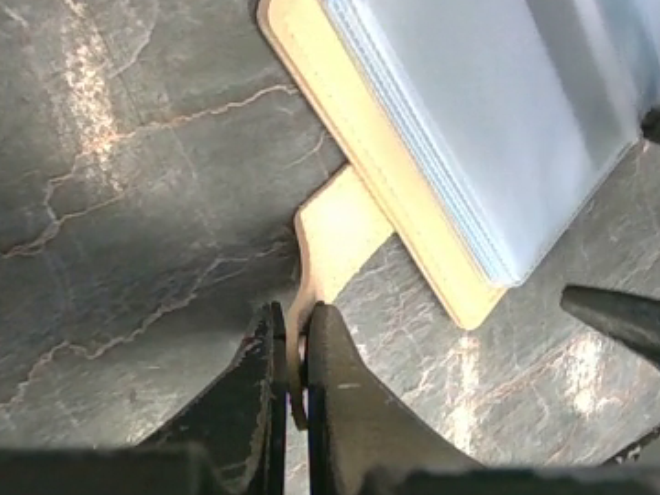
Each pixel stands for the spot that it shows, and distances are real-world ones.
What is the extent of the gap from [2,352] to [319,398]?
6.0 centimetres

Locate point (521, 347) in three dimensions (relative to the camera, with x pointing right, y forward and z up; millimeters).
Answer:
(57, 215, -30)

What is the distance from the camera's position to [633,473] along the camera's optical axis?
0.113 ft

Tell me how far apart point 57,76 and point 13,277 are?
0.113 feet

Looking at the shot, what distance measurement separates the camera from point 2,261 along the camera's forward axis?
0.117 meters

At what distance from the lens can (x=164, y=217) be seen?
131mm

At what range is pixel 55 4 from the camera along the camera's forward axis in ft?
0.356

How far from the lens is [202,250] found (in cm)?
13.9

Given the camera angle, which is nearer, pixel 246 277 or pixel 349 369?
pixel 349 369

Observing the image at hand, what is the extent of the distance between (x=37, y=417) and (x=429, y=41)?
0.106m

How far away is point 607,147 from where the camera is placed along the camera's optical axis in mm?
195

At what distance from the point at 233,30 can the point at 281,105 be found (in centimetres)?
1.8

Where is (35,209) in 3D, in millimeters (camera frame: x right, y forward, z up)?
(-49, 117, 6)

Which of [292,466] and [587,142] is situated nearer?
[292,466]

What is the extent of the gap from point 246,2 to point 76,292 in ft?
0.196

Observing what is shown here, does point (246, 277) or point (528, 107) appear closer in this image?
point (246, 277)

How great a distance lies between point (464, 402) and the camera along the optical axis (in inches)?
8.13

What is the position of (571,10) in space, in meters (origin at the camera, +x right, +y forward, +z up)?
(0.057, 0.171, 0.057)

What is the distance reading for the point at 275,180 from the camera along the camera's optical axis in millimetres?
144

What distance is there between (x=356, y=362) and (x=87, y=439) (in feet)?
0.196

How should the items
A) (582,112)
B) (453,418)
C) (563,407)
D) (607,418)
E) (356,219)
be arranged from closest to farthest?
(356,219) < (582,112) < (453,418) < (563,407) < (607,418)

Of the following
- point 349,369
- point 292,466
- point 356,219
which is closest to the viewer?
point 292,466

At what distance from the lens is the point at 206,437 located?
0.270 feet
